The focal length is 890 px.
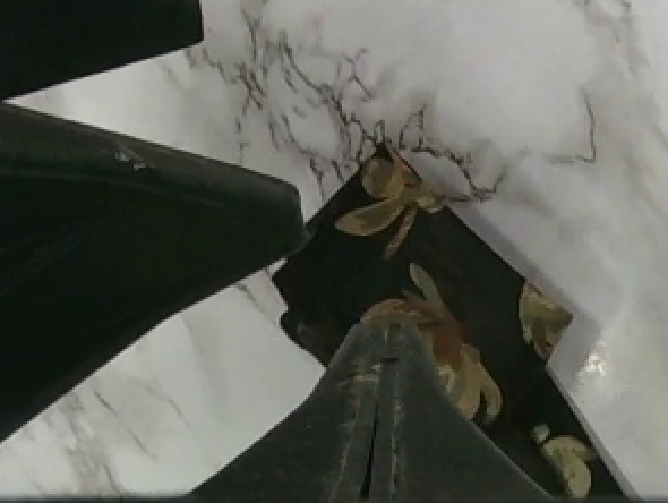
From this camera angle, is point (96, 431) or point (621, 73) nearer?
point (621, 73)

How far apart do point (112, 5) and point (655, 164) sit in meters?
0.125

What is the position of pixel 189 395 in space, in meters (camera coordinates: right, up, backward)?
(-0.043, -0.043, -0.277)

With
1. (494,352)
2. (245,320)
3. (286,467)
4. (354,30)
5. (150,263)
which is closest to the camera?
(286,467)

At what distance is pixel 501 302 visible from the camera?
7.43 inches

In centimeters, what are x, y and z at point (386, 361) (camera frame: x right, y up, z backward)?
(0.8, -1.5, -12.5)

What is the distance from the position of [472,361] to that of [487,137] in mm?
61

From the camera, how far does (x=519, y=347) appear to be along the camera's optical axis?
7.39 inches

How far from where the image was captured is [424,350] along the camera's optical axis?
13.1 cm

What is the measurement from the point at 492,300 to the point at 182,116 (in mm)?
127

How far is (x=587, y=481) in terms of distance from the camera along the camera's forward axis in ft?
0.674

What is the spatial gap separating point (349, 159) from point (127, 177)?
120 millimetres

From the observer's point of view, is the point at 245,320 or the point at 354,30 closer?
the point at 354,30

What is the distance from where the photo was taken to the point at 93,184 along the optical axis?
12.6 cm

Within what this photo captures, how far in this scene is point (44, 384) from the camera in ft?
0.460

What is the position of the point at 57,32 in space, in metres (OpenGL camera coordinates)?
(-0.058, 0.046, -0.193)

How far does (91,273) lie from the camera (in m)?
0.137

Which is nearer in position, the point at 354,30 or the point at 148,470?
the point at 354,30

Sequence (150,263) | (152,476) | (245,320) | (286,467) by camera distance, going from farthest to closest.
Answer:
(152,476) > (245,320) > (150,263) > (286,467)

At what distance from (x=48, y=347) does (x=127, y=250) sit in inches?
0.82

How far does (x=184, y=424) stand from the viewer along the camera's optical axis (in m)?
0.279

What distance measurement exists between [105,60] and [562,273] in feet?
0.380

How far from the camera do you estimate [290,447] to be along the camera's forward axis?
0.309 ft
